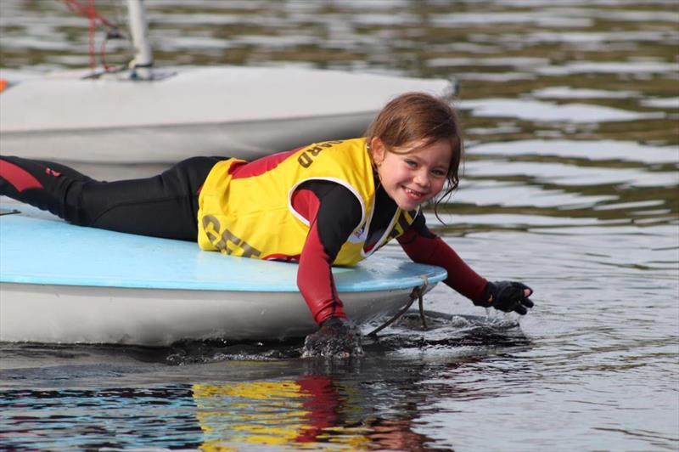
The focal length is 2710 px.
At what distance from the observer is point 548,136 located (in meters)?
19.3

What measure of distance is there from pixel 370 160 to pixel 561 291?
2486mm

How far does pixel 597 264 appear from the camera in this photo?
12.7m

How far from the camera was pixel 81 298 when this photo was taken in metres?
9.84

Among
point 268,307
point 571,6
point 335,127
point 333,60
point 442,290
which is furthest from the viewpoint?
point 571,6

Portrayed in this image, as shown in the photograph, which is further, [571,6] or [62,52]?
[571,6]

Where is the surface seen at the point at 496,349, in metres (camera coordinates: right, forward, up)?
(0.59, 10.15, -0.46)

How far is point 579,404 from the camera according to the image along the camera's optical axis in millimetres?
8648

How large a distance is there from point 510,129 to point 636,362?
34.1 feet

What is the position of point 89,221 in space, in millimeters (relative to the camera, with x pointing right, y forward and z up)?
(-990, 10719, 18)

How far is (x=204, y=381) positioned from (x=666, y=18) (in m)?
25.4

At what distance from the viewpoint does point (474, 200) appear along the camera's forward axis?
1574 centimetres

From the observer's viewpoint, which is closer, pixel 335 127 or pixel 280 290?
pixel 280 290

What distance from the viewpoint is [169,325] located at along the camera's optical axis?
987 centimetres

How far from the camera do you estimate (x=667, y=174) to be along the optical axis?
1684 cm

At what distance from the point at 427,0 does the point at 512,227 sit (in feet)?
83.6

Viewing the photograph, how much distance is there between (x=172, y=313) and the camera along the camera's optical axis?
32.1 ft

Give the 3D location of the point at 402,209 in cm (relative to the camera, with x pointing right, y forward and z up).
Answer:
(23, 978, 6)

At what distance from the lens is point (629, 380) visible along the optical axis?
9211mm

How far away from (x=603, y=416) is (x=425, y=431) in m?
0.66

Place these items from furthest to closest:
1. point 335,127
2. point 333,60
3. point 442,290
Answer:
point 333,60 > point 335,127 > point 442,290

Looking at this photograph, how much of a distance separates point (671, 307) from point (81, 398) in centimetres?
331
